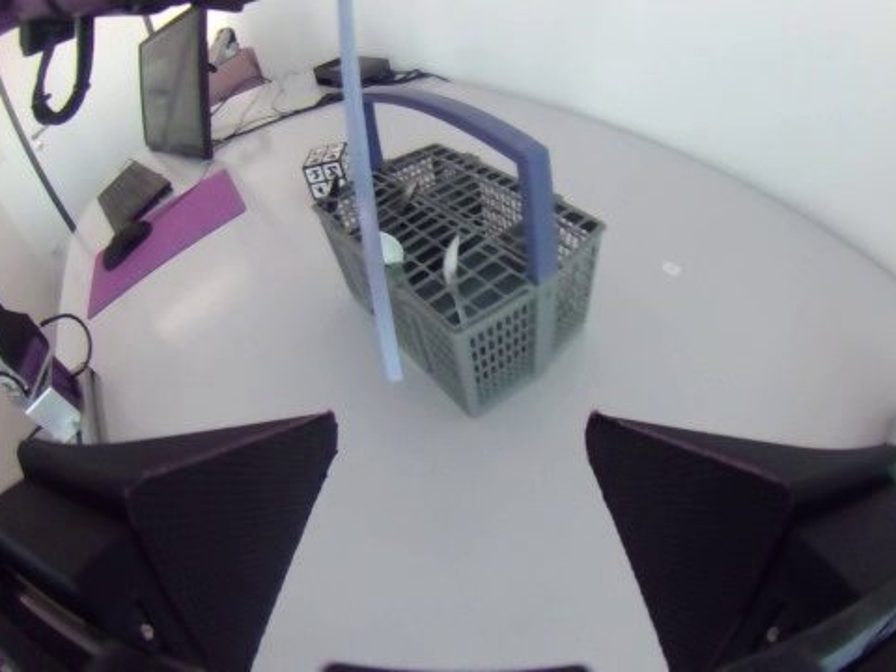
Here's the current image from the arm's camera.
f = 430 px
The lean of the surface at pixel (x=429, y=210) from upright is 83°.
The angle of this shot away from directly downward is 39°.
